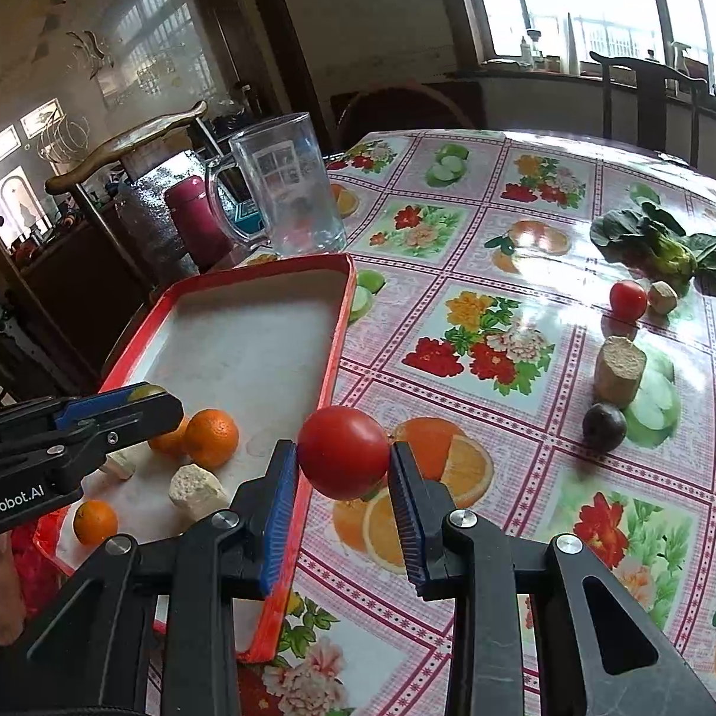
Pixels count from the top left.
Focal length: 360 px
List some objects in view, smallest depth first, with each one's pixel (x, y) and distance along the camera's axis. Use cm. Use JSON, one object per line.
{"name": "beige vegetable chunk", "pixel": [620, 367], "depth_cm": 16.3}
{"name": "orange fruit", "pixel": [381, 540], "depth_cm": 16.7}
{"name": "beige vegetable chunk", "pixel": [195, 490], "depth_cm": 17.7}
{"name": "orange fruit", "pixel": [468, 473], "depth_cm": 17.9}
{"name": "orange fruit", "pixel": [94, 521], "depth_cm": 18.0}
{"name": "orange fruit", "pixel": [347, 515], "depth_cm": 18.1}
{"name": "orange fruit", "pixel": [429, 439], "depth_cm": 20.0}
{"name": "orange fruit", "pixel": [210, 437], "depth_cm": 20.5}
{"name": "glass mug", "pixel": [279, 159], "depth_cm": 29.0}
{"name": "red and white tray", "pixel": [261, 345], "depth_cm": 29.2}
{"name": "wooden chair", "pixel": [409, 105], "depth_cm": 136.9}

